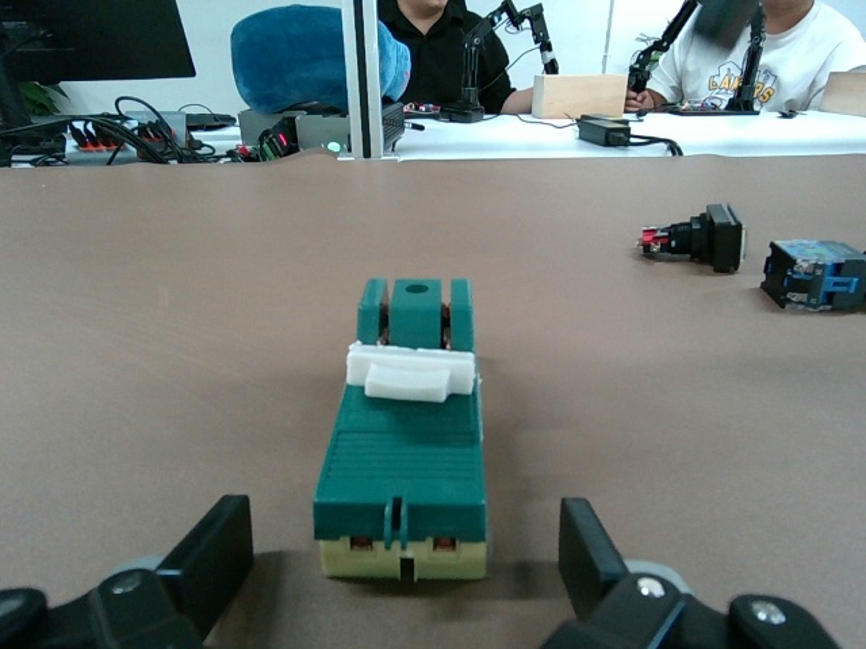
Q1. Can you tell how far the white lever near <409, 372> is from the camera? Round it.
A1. Depth: 15 centimetres.

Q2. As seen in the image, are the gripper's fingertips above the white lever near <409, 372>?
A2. No.

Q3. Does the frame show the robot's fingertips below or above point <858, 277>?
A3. In the frame, the robot's fingertips are below point <858, 277>.

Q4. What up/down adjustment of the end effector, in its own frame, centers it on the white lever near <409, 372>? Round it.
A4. 5 centimetres up.

